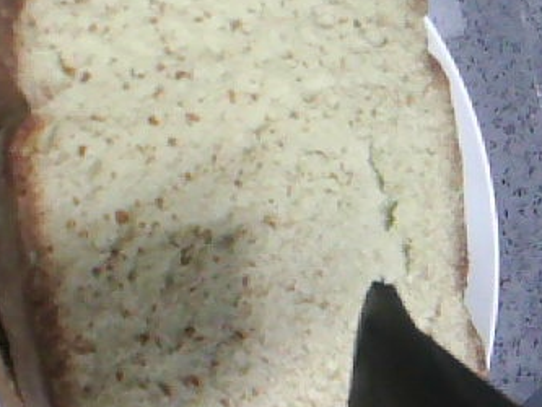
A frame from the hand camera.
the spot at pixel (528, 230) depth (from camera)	28 cm
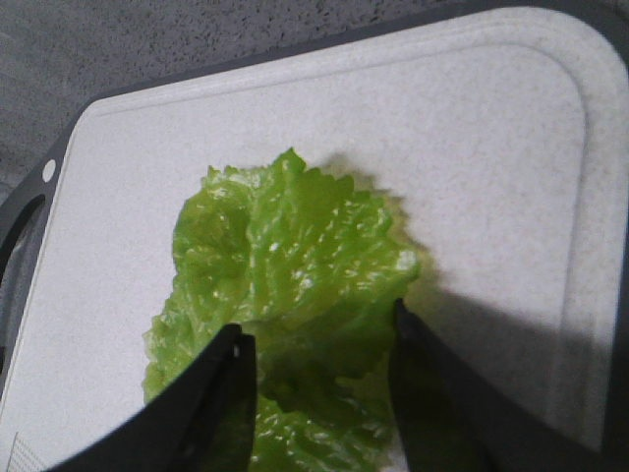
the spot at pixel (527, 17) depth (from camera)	13 cm
